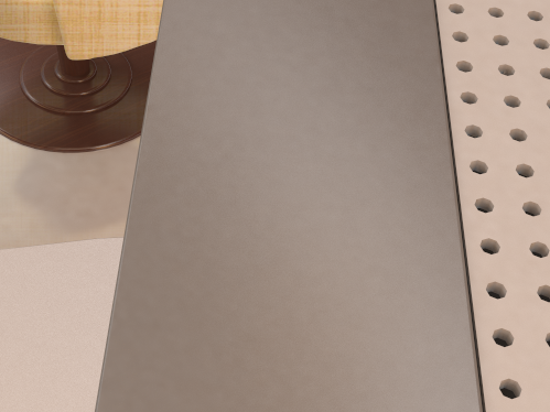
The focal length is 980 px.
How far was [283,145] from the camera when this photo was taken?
268 millimetres

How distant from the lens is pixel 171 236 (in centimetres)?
25

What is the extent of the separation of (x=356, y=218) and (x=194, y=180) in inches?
1.7

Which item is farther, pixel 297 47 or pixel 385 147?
pixel 297 47

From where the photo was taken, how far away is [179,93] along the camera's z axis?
0.28 metres

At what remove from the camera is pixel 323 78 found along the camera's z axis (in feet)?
0.94

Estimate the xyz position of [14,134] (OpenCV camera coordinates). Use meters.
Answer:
(-0.58, -0.16, 2.21)

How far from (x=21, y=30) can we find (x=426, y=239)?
1743mm

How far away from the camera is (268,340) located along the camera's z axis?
0.23 metres

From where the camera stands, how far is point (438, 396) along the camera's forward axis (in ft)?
0.72

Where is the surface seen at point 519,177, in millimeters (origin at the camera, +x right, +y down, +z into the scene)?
(68, -8, 269)

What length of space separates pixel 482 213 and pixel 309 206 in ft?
0.15

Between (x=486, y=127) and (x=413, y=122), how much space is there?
0.07ft

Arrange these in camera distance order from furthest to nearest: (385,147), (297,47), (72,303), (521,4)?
(72,303) → (521,4) → (297,47) → (385,147)

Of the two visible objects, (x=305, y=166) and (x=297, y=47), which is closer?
(x=305, y=166)

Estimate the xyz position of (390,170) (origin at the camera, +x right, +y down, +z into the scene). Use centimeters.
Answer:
(3, -1, 27)

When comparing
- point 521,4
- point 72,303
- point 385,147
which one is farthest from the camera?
point 72,303

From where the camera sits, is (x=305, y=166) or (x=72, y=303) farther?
(x=72, y=303)

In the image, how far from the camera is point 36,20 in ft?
6.08

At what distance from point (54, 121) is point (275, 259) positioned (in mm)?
2075

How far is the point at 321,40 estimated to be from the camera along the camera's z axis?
298mm

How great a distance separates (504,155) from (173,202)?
9 cm

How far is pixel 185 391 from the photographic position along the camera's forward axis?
217 millimetres
